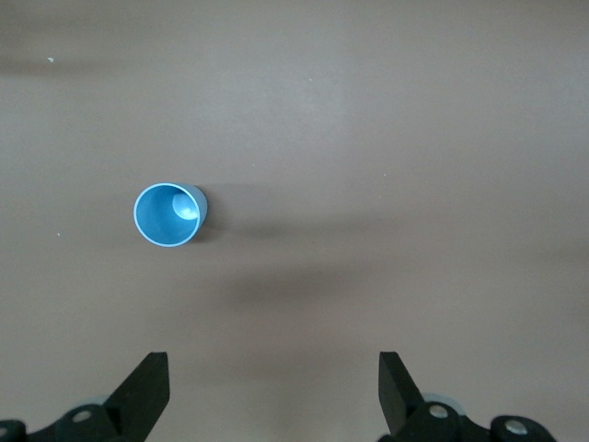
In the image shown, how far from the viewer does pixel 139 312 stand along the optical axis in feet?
1.87

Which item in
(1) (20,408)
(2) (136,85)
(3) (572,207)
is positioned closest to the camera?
(2) (136,85)

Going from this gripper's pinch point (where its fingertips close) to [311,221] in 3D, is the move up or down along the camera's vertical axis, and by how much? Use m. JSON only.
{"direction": "up", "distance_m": 0.068}

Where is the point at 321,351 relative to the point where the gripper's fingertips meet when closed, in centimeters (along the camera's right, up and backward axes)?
(5.1, -14.9, -43.3)

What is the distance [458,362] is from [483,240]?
21.8 cm

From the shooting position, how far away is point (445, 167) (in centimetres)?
53.7

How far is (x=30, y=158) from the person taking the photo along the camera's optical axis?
50.9cm

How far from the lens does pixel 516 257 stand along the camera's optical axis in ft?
1.89

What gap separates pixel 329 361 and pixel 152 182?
40.4 centimetres

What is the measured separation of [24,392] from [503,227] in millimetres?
830

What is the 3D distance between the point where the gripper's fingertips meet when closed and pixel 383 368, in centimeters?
5.0

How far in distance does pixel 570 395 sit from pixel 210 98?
79.3cm

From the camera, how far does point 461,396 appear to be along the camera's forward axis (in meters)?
0.63

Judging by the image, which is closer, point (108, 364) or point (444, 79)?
point (444, 79)

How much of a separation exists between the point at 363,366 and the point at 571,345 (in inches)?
14.40

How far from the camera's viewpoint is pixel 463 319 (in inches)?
23.44

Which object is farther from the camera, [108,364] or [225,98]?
[108,364]

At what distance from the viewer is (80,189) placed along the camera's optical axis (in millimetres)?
522

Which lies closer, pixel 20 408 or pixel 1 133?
pixel 1 133

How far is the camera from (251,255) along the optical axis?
55.6cm

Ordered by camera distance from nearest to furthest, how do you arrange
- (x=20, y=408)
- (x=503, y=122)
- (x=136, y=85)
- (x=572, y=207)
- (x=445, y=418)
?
(x=445, y=418), (x=136, y=85), (x=503, y=122), (x=572, y=207), (x=20, y=408)

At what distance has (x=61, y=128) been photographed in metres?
0.50

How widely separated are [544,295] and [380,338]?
0.28 meters

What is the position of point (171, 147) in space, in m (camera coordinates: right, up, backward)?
(-0.182, 0.112, -0.515)

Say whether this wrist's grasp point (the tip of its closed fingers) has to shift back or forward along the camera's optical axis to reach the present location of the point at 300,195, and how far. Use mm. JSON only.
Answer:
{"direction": "forward", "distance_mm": 374}

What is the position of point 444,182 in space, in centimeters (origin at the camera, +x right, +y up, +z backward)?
(22.4, 6.4, -54.3)

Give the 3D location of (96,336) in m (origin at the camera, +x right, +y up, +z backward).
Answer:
(-0.327, -0.181, -0.575)
